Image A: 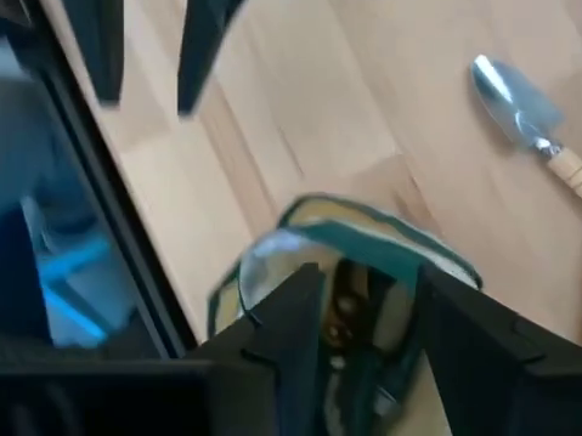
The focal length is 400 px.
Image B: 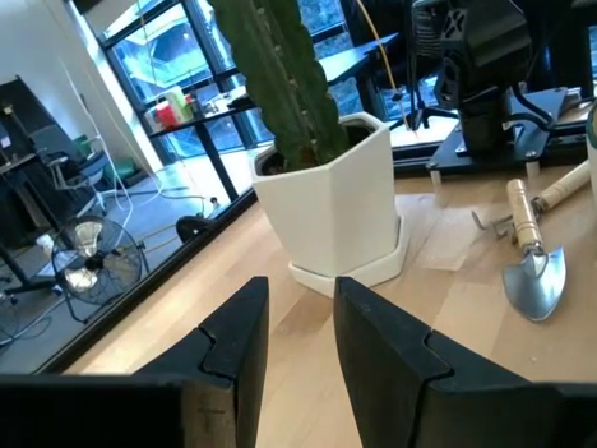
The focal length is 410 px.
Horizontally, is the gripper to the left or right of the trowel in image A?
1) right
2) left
2

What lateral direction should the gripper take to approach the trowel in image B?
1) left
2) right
2

